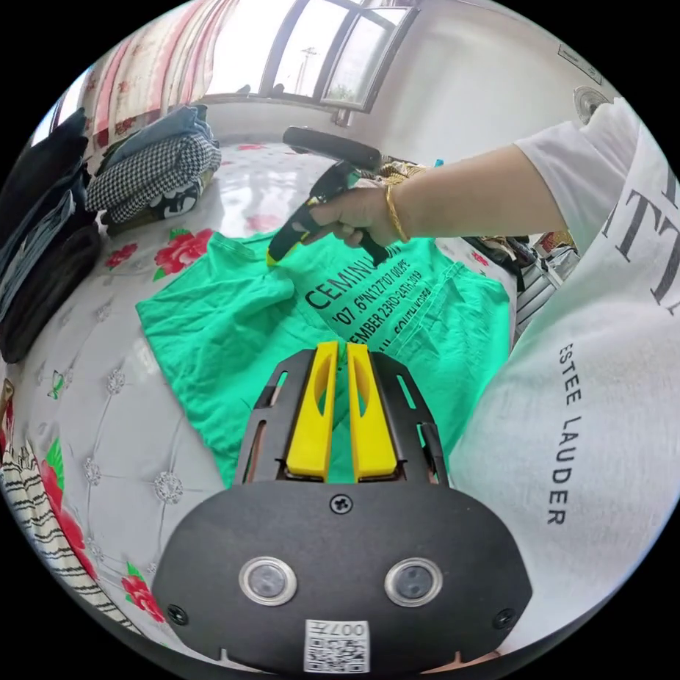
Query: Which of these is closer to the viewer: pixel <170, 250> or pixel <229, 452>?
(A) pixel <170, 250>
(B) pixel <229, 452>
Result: (B) pixel <229, 452>
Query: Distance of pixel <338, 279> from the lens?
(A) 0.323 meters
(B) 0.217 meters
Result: (A) 0.323 meters
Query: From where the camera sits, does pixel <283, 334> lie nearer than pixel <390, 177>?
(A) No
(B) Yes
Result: (B) Yes
